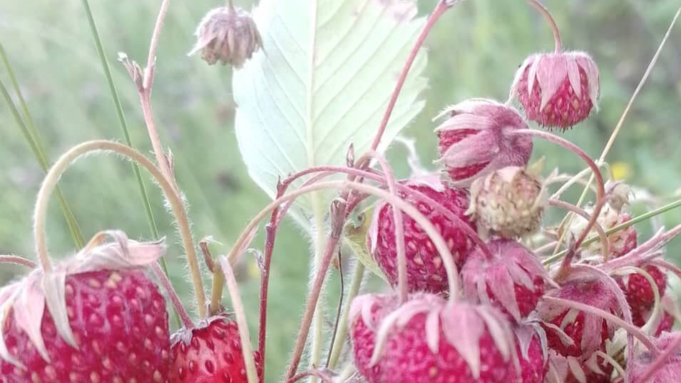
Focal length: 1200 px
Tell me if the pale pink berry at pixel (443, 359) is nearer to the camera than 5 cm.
no

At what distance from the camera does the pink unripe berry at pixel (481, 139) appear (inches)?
The depth is 5.2 in.

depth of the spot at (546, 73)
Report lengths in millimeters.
I'd estimate 145 mm.

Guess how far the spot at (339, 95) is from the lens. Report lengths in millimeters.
It's about 174 mm away.

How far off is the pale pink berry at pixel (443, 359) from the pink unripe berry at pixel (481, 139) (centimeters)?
3.1 cm or so.

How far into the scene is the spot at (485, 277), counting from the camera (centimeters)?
12.4 cm or so.

